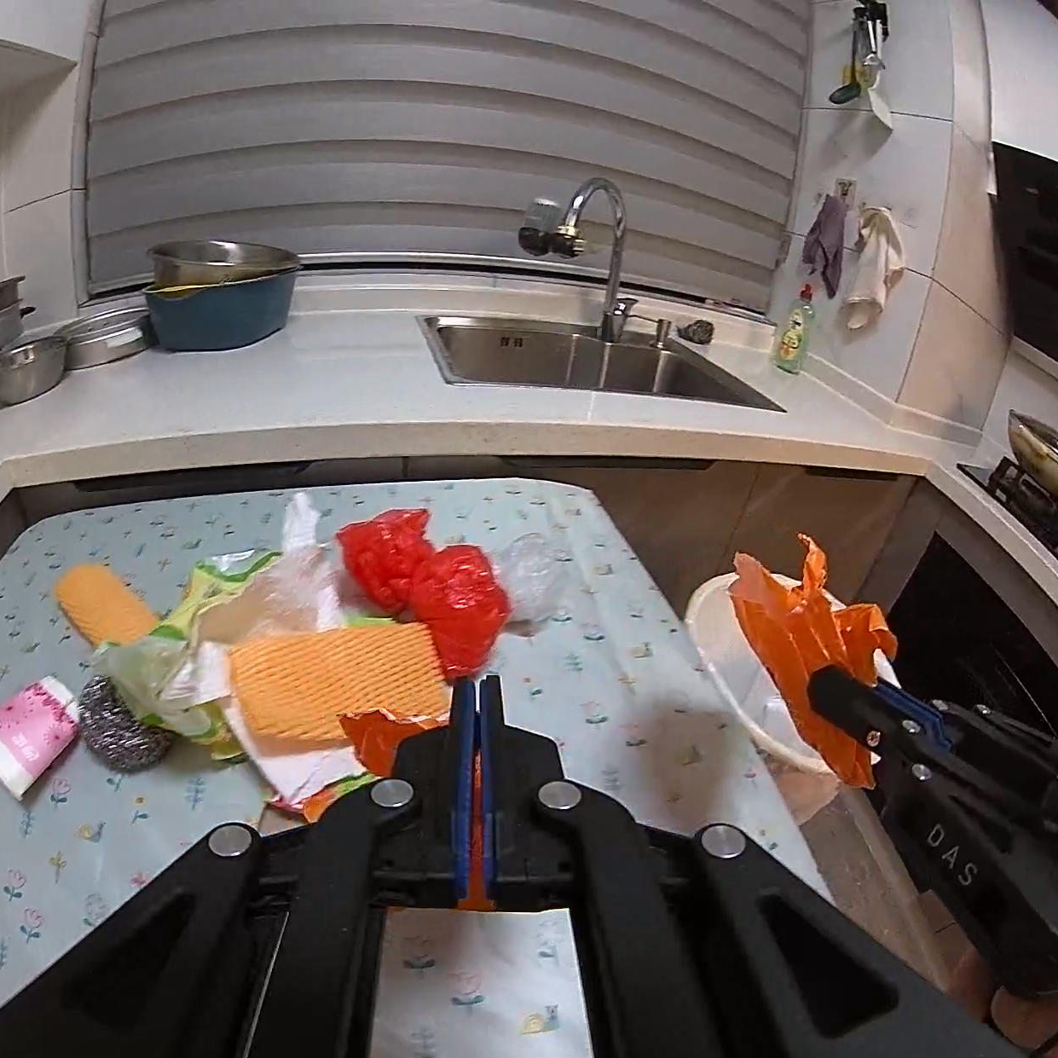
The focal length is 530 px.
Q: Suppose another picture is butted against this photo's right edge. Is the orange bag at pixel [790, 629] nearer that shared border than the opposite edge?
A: yes
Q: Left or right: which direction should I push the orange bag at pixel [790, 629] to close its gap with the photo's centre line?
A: left
